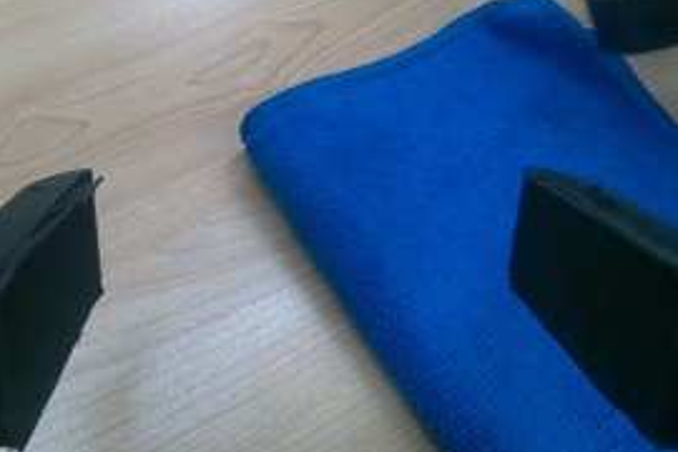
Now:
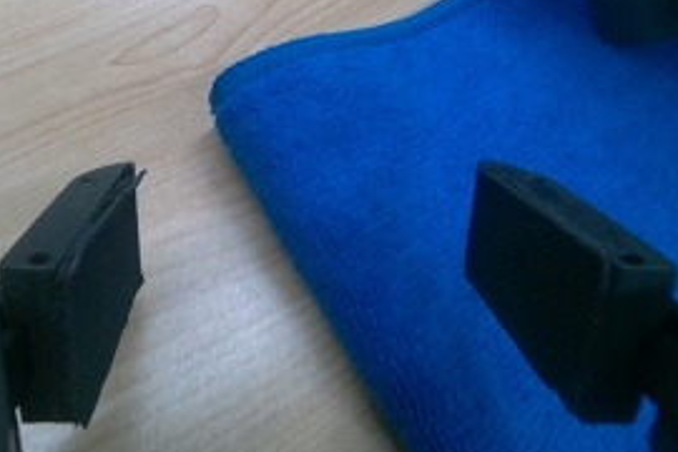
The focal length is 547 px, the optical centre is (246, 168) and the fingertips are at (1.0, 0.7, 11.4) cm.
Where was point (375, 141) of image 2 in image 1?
[369, 160]
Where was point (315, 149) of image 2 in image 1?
[323, 168]
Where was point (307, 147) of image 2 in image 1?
[317, 167]
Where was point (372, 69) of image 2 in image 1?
[367, 102]
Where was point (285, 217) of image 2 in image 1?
[301, 220]
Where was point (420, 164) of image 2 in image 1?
[405, 177]
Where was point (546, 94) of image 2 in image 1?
[504, 119]
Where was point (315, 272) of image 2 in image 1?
[326, 261]
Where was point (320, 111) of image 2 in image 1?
[326, 139]
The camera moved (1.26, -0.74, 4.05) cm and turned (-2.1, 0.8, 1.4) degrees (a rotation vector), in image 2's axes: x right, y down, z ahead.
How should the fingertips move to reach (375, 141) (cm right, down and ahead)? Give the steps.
Match in image 1: (369, 160)
Lens distortion: too large to triangulate
Depth by eye ≈ 13.2 cm
Right of the camera = (x - centre x) × depth / focal length = (375 - 246) × 13.2 / 547 = 3.1 cm
Down from the camera = (y - centre y) × depth / focal length = (141 - 168) × 13.2 / 547 = -0.7 cm
From the fingertips = (right, down, depth) - fingertips = (3.1, -0.7, 13.2) - (1.0, 0.7, 11.4) = (2.1, -1.4, 1.8) cm
Between the fingers? no
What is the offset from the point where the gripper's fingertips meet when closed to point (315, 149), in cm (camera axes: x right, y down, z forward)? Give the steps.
Match in image 1: (323, 168)
Lens distortion: small
With the camera's turn undone = (323, 168) rotated by (2.1, -0.8, -1.4) degrees = (315, 146)
Parallax in y = 146 - 149 = -3 px, too small to triangulate
Depth by eye ≈ 12.5 cm
Right of the camera = (x - centre x) × depth / focal length = (315 - 246) × 12.5 / 547 = 1.6 cm
Down from the camera = (y - centre y) × depth / focal length = (149 - 168) × 12.5 / 547 = -0.4 cm
From the fingertips = (right, down, depth) - fingertips = (1.6, -0.4, 12.5) - (1.0, 0.7, 11.4) = (0.6, -1.1, 1.1) cm
Between the fingers? maybe
